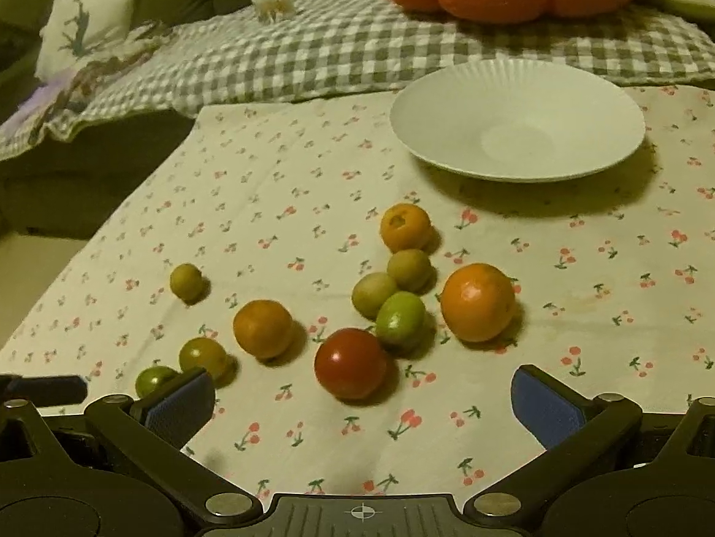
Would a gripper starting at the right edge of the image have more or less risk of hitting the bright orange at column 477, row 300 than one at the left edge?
More.
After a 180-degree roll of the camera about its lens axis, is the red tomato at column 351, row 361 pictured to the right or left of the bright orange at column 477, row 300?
Right.
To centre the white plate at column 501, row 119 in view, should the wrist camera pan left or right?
Right.
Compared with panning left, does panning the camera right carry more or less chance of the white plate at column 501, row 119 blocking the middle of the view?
More.
